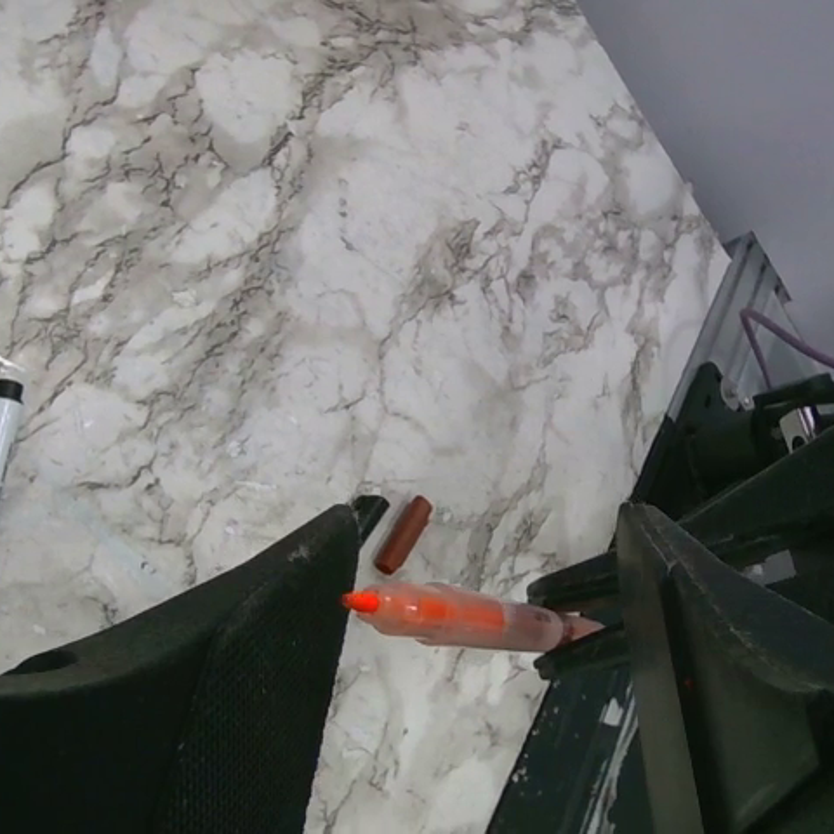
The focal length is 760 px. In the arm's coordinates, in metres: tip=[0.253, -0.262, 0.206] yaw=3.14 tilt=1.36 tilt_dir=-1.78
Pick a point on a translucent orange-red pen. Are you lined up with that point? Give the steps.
Translucent orange-red pen: at (442, 615)
Spot straight below the gripper: (127, 624)
Gap right in the image ≈ -0.018 m (measured in the arm's xy plane; from this camera angle, the point appears right of the landing spot)
Gap up in the image ≈ -0.021 m
Image right, in the arm's axes = (cos(yaw), sin(yaw)) = (cos(3.14), sin(3.14)) = (-1.000, 0.002)
Image up, in the arm's axes = (-sin(yaw), cos(yaw)) = (-0.002, -1.000)
Move = gap right × image right + gap up × image up = -0.018 × (-1.000, 0.002) + (-0.021) × (-0.002, -1.000) = (0.018, 0.021) m
New position = tip + move = (0.253, -0.262) + (0.018, 0.021) = (0.271, -0.241) m
Distance to move = √(0.018² + 0.021²) = 0.028 m
Lined up (within 0.02 m)? 0.028 ≥ 0.02, so no
